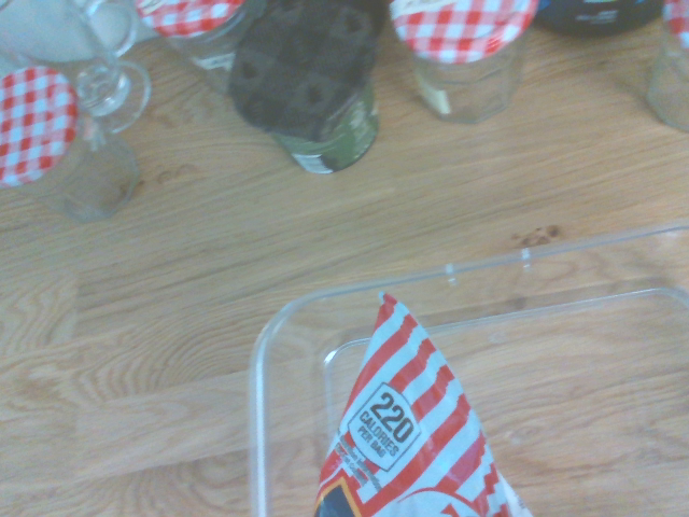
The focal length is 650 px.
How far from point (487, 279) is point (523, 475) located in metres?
0.119

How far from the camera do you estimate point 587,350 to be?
39.2 cm

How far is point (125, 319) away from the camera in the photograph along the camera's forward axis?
0.474m

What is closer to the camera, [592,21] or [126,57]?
[592,21]

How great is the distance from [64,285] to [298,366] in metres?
0.198

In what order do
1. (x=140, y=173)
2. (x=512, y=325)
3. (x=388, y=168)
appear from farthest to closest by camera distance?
1. (x=140, y=173)
2. (x=388, y=168)
3. (x=512, y=325)

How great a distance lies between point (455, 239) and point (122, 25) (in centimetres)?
31.7

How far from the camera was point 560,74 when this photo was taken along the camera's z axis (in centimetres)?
44.8

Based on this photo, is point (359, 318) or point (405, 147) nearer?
point (359, 318)

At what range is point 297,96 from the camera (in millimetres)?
400

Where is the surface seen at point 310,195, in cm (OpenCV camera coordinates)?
(-2.5, -4.1, 46.8)

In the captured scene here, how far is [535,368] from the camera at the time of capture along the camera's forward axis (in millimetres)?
396

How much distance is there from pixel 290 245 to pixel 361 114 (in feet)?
0.344

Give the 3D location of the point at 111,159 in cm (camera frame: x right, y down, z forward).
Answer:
(-16.5, -6.6, 46.4)

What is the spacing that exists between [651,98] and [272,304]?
28.2 cm

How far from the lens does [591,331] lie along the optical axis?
0.395m

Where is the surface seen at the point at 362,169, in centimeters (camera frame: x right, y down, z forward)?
(1.2, -5.9, 46.4)

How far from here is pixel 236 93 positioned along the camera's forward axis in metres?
0.412

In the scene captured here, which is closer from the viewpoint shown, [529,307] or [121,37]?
[529,307]

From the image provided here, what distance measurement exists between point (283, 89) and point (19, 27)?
19.8cm

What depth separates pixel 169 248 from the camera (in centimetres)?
48.3

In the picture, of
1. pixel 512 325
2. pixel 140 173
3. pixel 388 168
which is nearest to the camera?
pixel 512 325

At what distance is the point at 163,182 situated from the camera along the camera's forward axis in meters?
0.501
